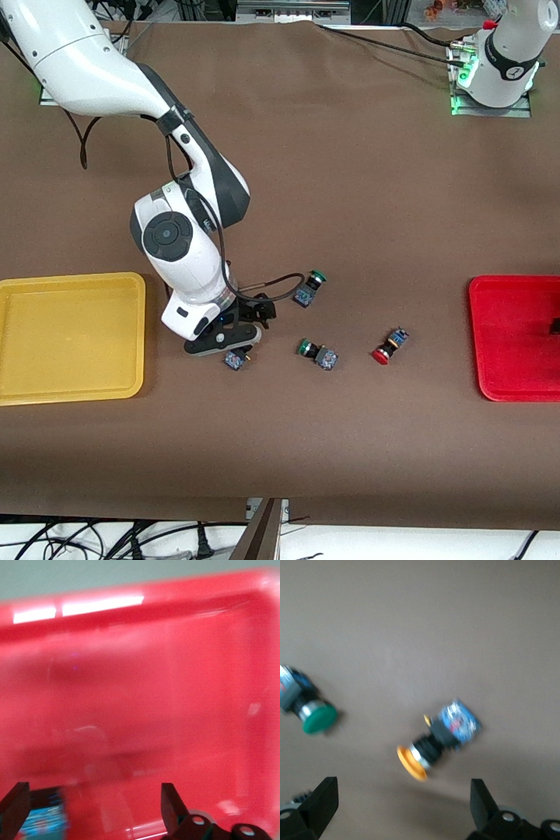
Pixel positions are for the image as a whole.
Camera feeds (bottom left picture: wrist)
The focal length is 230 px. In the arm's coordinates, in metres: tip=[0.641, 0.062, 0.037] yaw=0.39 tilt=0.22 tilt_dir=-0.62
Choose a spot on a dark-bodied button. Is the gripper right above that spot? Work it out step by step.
Dark-bodied button: at (46, 822)
Where the gripper would land: (92, 757)
Gap right in the image ~ -0.041 m
Gap up in the image ~ -0.038 m
Image right, in the arm's axes = (cos(yaw), sin(yaw)) = (cos(0.39), sin(0.39)) = (0.925, 0.380)
Image up, in the arm's axes = (-sin(yaw), cos(yaw)) = (-0.380, 0.925)
Move = gap right * image right + gap up * image up = -0.041 * (0.925, 0.380) + (-0.038) * (-0.380, 0.925) = (-0.023, -0.051) m
New position = tip + move = (0.641, 0.062) + (-0.023, -0.051) = (0.618, 0.011) m
Length of the move = sqrt((-0.023)**2 + (-0.051)**2) = 0.056 m
Lined up (within 0.02 m)? 0.056 >= 0.02, so no
